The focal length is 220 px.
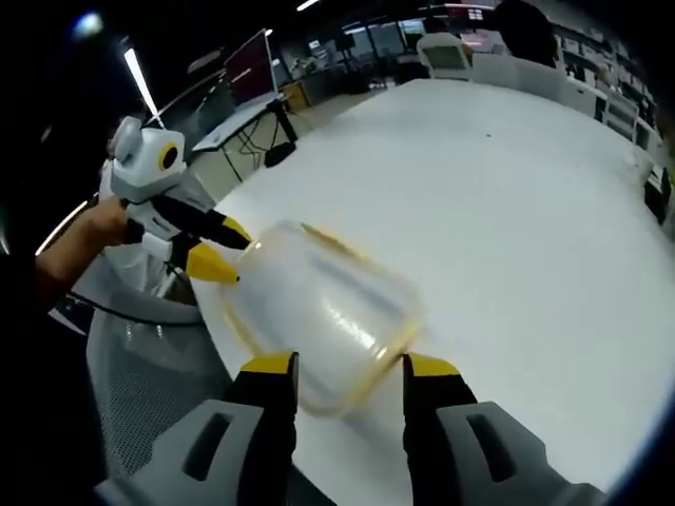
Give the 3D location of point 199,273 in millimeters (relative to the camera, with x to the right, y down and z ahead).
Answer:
(-123, 15, 159)

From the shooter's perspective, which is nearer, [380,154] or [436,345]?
[436,345]

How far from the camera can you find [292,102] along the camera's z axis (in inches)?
153.13

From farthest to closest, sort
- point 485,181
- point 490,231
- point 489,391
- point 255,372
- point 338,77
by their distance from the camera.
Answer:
point 338,77, point 485,181, point 490,231, point 489,391, point 255,372

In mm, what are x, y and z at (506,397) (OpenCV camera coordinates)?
(133, 118, 120)

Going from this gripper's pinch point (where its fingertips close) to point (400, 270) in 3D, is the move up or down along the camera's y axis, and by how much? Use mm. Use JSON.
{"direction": "up", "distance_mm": 40}

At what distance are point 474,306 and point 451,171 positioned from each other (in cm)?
21.8

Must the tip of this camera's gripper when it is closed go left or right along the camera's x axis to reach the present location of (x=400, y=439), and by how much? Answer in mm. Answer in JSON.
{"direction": "right", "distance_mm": 33}

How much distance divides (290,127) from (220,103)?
4.78 m

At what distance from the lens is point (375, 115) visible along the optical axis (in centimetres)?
54.1

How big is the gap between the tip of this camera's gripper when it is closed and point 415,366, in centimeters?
4.5

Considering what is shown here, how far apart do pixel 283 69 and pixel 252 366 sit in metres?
5.88

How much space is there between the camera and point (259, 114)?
499mm

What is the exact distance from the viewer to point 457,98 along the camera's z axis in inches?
19.91

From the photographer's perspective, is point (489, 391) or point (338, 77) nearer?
point (489, 391)

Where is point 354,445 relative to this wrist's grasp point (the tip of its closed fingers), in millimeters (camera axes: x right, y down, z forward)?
(-4, 105, 11)

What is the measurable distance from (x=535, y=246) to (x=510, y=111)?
0.50 m

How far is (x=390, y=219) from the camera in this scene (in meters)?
0.28

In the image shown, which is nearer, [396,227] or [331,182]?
[396,227]

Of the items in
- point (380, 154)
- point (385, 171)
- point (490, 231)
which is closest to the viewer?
point (490, 231)

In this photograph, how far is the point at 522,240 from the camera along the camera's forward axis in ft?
0.64

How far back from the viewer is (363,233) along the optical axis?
27.7cm

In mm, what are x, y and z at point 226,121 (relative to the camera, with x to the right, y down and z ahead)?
(-442, -496, 628)

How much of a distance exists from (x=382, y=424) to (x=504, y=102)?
814mm

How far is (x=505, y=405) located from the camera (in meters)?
0.12

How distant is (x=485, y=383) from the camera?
0.446 ft

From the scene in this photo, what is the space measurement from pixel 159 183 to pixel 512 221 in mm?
388
